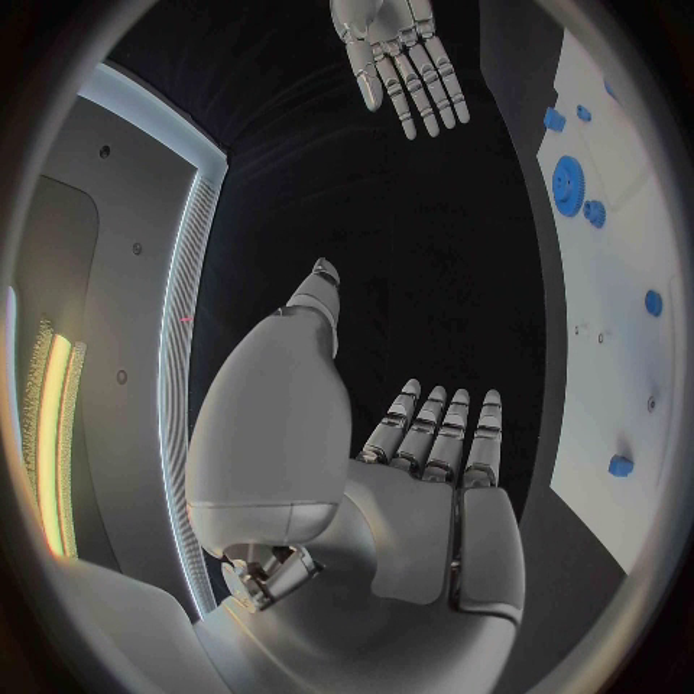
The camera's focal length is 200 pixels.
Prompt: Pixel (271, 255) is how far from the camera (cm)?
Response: Approx. 78.9 cm.

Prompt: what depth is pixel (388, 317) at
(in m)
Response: Approx. 0.590 m.

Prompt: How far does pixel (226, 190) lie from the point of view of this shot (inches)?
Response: Approx. 40.1 in.

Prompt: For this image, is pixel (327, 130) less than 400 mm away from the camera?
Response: No.

